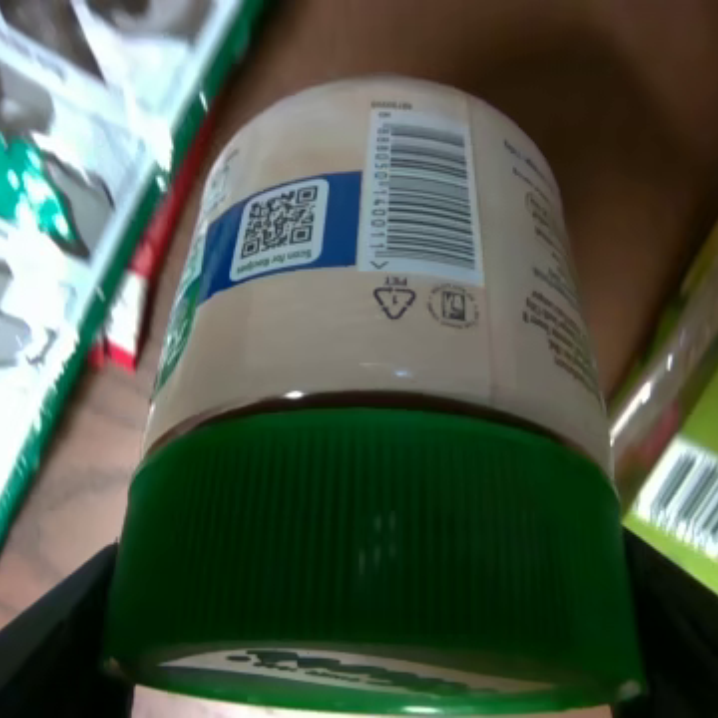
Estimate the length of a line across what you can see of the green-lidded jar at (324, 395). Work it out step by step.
Physical size ≈ 5.8 cm
Endpoints: (156, 395), (599, 395)
Size in the image = 599 - 156 = 443 px
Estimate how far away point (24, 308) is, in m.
0.190
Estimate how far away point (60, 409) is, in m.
0.220
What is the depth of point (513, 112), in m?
0.188
